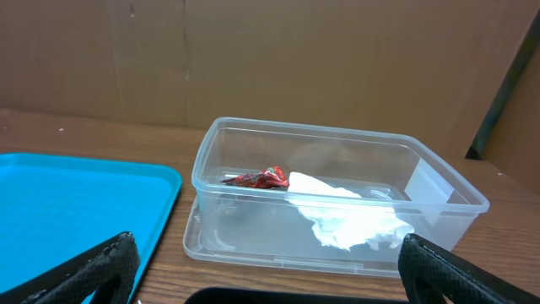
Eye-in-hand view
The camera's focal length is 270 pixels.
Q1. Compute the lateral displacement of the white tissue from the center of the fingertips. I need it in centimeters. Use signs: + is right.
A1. 9.4

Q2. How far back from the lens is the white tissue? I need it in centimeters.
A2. 30.3

